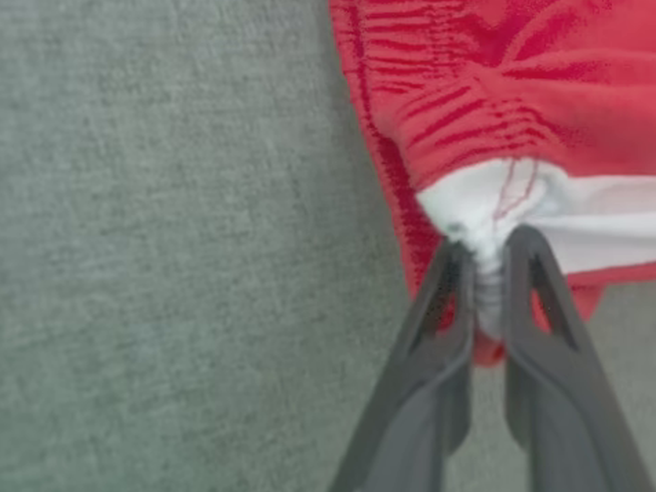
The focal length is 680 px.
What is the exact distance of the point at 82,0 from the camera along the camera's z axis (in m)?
0.139

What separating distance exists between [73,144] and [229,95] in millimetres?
30

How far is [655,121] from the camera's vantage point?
13.9cm

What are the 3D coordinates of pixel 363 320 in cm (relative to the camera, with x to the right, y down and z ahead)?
(0.8, 1.6, 14.5)

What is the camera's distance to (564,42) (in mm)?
154

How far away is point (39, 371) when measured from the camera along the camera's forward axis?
0.411ft

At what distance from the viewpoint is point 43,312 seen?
0.127m

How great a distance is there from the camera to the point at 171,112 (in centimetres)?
14.0

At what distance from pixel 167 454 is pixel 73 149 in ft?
0.188

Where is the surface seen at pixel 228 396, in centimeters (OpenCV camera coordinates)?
(-1.8, 2.8, 13.4)

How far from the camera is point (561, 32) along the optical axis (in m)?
0.154

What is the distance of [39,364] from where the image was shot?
12.5 cm

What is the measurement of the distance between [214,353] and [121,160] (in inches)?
1.57

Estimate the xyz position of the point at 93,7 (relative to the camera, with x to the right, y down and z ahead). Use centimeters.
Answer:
(-4.4, -4.6, 13.9)

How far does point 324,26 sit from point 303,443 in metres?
0.090

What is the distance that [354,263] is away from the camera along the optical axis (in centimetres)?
14.6

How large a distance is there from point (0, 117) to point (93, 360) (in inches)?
1.78
